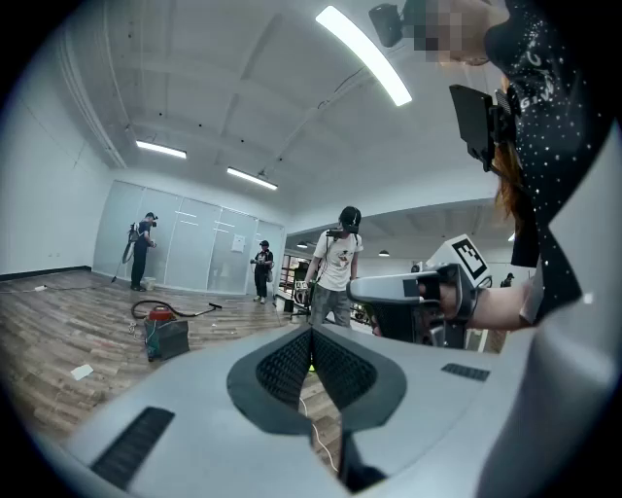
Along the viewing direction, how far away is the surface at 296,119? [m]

It's 2.40 meters away.

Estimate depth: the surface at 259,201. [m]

Looks like 4.53 meters.

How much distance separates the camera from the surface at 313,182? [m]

The depth is 4.33 meters.

